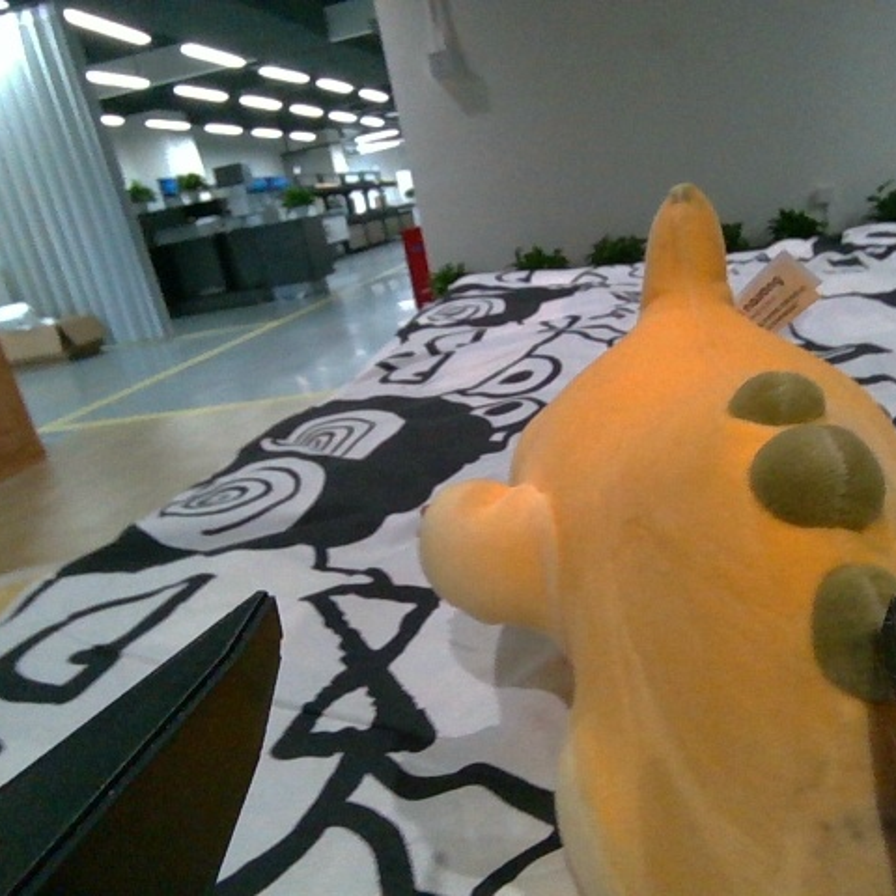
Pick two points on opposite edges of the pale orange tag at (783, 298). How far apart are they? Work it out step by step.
True size ≈ 2.3 cm
Edges: (758, 273), (799, 314)
Size in the image = sqrt((799 - 758)^2 + (314 - 273)^2) = 58 px
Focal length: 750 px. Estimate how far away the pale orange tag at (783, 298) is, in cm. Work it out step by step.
Distance from the camera = focal length * true size / size in the image = 750 * 2.3 / 58 = 29.7 cm
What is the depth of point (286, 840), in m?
0.217
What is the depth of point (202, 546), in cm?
42.7
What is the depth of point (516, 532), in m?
0.213
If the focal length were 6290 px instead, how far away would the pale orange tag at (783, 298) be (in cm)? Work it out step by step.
Distance from the camera = focal length * true size / size in the image = 6290 * 2.3 / 58 = 249.4 cm
